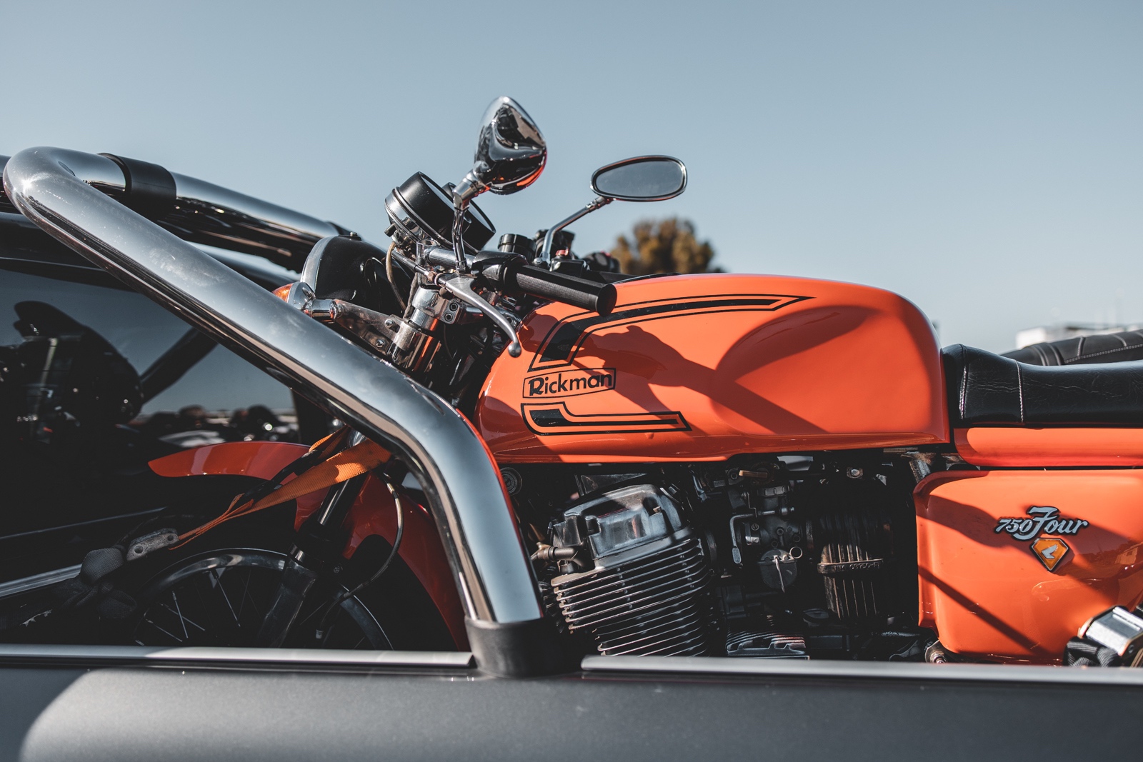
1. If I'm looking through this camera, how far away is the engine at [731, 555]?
roughly 48.8 inches
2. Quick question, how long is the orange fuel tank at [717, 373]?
roughly 22.3 inches
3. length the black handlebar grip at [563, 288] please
roughly 5.0 inches
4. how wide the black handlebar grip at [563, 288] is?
roughly 1.2 inches
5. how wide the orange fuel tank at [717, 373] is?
roughly 8.9 inches
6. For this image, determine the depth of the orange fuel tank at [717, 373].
roughly 44.5 inches
